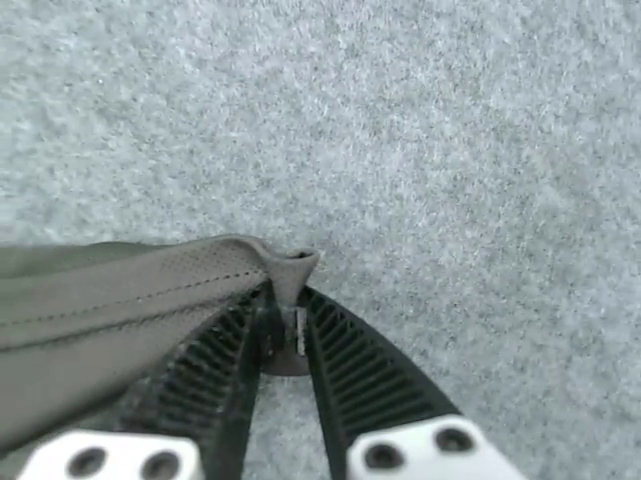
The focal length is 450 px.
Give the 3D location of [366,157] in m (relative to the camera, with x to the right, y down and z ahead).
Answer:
(0.018, -0.026, 0.157)

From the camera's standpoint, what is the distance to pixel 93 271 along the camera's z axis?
133mm

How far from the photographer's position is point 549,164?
0.170m

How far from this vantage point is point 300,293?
13.7 cm

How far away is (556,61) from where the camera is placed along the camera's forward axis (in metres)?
0.172

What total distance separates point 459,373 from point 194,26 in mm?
148

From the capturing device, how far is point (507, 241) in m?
0.167

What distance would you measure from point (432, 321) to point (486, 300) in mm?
22

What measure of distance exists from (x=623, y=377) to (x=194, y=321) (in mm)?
161

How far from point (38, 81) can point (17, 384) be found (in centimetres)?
9.0

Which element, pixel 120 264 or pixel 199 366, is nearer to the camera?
pixel 199 366

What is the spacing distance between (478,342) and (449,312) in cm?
1.6

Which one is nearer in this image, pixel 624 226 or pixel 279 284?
pixel 279 284

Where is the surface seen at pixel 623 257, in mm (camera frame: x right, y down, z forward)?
(119, 9, 175)

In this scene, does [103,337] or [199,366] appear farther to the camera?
[103,337]

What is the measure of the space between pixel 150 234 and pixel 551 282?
0.143m

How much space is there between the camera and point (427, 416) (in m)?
0.084

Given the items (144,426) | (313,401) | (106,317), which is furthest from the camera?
(313,401)

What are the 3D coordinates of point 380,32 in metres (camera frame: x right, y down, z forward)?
(0.023, -0.070, 0.159)

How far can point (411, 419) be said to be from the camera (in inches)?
3.28

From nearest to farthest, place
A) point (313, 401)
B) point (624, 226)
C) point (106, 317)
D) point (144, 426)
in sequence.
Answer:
point (144, 426) → point (106, 317) → point (313, 401) → point (624, 226)

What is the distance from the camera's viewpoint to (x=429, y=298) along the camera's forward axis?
0.527 feet

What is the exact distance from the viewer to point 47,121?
0.139 metres
